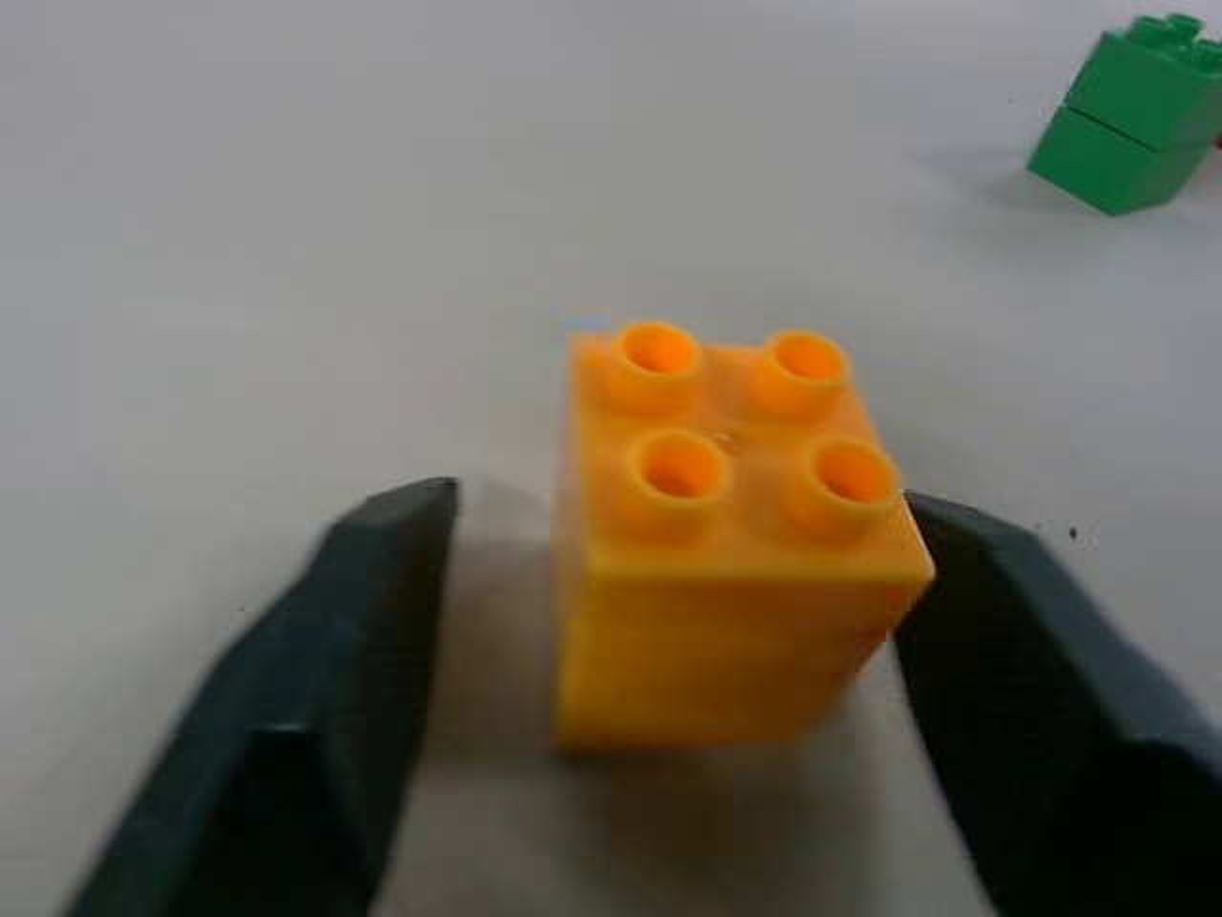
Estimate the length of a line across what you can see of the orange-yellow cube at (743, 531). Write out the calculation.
True size ≈ 4.6 cm
Endpoints: (743, 348), (743, 740)
Size in pixels = 740 - 348 = 392 px
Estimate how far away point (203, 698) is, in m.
0.06
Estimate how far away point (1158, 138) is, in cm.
19.6
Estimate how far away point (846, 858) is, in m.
0.08
